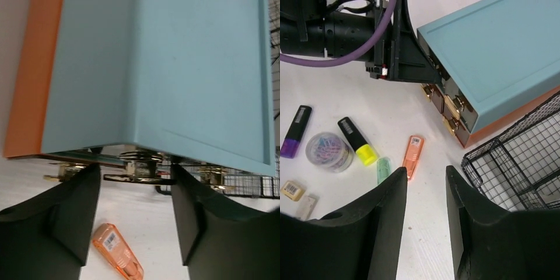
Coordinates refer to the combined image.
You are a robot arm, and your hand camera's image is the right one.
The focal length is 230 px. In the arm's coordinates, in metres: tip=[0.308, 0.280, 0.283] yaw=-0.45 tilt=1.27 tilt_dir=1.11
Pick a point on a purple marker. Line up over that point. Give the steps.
Purple marker: at (294, 123)
Spot straight below the gripper: (427, 212)
Offset right in the picture ≈ -0.247 m
Offset up in the picture ≈ 0.158 m
Picture right, in the arm's axes = (cos(yaw), sin(yaw)) = (cos(-0.45), sin(-0.45)) = (0.900, -0.435)
Picture up, in the arm's axes = (-sin(yaw), cos(yaw)) = (0.435, 0.900)
Move = offset right * picture right + offset up * picture up = -0.247 * (0.900, -0.435) + 0.158 * (0.435, 0.900) = (-0.154, 0.250) m
New position = tip + move = (0.308, 0.280) + (-0.154, 0.250) = (0.154, 0.530) m
Length of the move = sqrt((-0.154)^2 + 0.250^2) = 0.294 m
Lined up before moving (within 0.02 m)? 0.294 >= 0.02, so no
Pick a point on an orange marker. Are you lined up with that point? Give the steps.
Orange marker: at (412, 154)
Spot straight below the gripper: (427, 212)
Offset right in the picture ≈ -0.026 m
Offset up in the picture ≈ 0.095 m
Picture right, in the arm's axes = (cos(yaw), sin(yaw)) = (cos(-0.45), sin(-0.45)) = (0.900, -0.435)
Picture up, in the arm's axes = (-sin(yaw), cos(yaw)) = (0.435, 0.900)
Move = offset right * picture right + offset up * picture up = -0.026 * (0.900, -0.435) + 0.095 * (0.435, 0.900) = (0.018, 0.097) m
New position = tip + move = (0.308, 0.280) + (0.018, 0.097) = (0.326, 0.377) m
Length of the move = sqrt(0.018^2 + 0.097^2) = 0.099 m
Lined up (within 0.02 m)? 0.099 >= 0.02, so no
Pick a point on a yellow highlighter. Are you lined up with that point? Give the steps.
Yellow highlighter: at (357, 141)
Spot straight below the gripper: (427, 212)
Offset right in the picture ≈ -0.124 m
Offset up in the picture ≈ 0.120 m
Picture right, in the arm's axes = (cos(yaw), sin(yaw)) = (cos(-0.45), sin(-0.45)) = (0.900, -0.435)
Picture up, in the arm's axes = (-sin(yaw), cos(yaw)) = (0.435, 0.900)
Move = offset right * picture right + offset up * picture up = -0.124 * (0.900, -0.435) + 0.120 * (0.435, 0.900) = (-0.059, 0.162) m
New position = tip + move = (0.308, 0.280) + (-0.059, 0.162) = (0.249, 0.442) m
Length of the move = sqrt((-0.059)^2 + 0.162^2) = 0.172 m
Lined up (within 0.02 m)? 0.172 >= 0.02, so no
